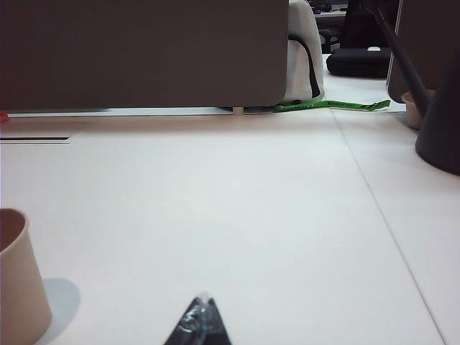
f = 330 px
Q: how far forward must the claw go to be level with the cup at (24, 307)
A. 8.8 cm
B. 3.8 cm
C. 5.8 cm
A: A.
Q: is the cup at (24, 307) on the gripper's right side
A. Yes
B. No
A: B.
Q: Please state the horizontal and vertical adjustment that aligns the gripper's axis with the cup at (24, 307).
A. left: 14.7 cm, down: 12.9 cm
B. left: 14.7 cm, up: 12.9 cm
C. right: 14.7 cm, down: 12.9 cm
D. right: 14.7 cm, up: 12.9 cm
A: A.
